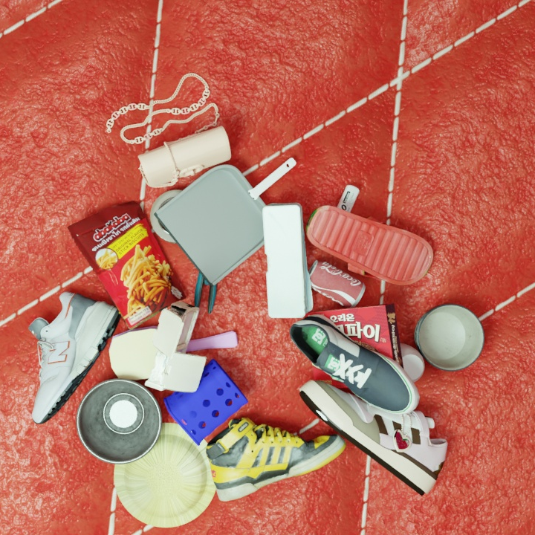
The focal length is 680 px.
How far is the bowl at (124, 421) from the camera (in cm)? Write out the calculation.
Edges: (76, 421), (161, 421)
Real size across the view: about 14.9 cm
Apparent size = 161 - 76 = 85 px
Distance from the camera = focal length * real size / apparent size = 680 * 14.9 / 85 = 119.2 cm
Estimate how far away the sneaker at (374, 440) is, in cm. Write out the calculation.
Edges: (302, 385), (434, 484)
Real size across the view: about 28.0 cm
Apparent size = sqrt((434 - 302)^2 + (484 - 385)^2) = 165 px
Distance from the camera = focal length * real size / apparent size = 680 * 28.0 / 165 = 115.4 cm
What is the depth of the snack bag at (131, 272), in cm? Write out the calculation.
Edges: (99, 211), (161, 310)
Real size across the view: about 20.5 cm
Apparent size = sqrt((161 - 99)^2 + (310 - 211)^2) = 117 px
Distance from the camera = focal length * real size / apparent size = 680 * 20.5 / 117 = 119.1 cm
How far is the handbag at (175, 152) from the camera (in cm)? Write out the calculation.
Edges: (106, 132), (206, 82)
Real size across the view: about 19.4 cm
Apparent size = sqrt((206 - 106)^2 + (132 - 82)^2) = 112 px
Distance from the camera = focal length * real size / apparent size = 680 * 19.4 / 112 = 117.8 cm
